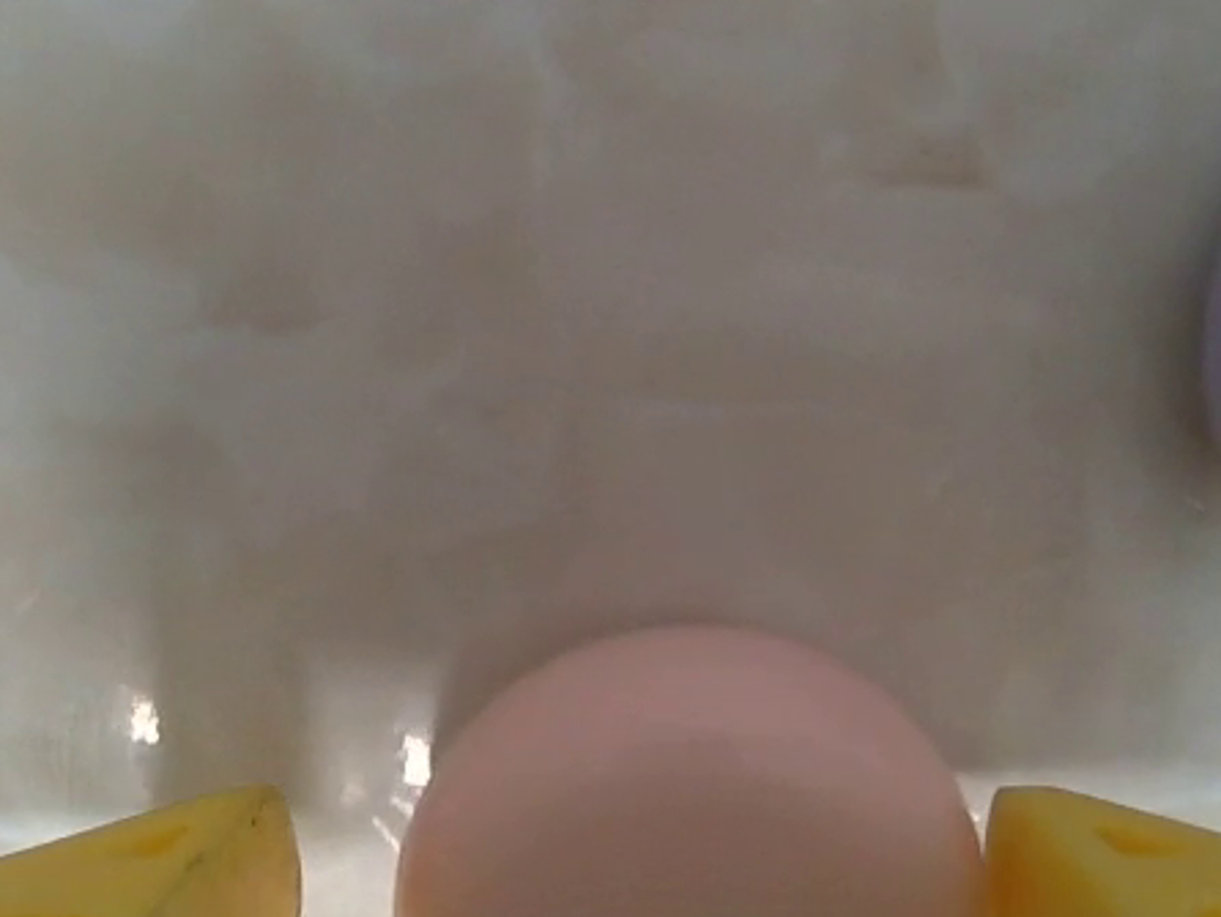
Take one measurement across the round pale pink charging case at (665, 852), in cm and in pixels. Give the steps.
Actual span ≈ 4.7 cm
Endpoints: (403, 852), (978, 852)
Span in the image = 978 − 403 = 575 px
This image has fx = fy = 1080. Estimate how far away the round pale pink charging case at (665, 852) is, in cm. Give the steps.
Depth = focal length × actual span / span in the image = 1080 × 4.7 / 575 = 8.8 cm
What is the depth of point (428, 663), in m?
0.10
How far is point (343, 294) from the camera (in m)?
0.09
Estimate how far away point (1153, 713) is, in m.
0.10
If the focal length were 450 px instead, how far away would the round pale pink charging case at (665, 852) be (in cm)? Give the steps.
Depth = focal length × actual span / span in the image = 450 × 4.7 / 575 = 3.7 cm
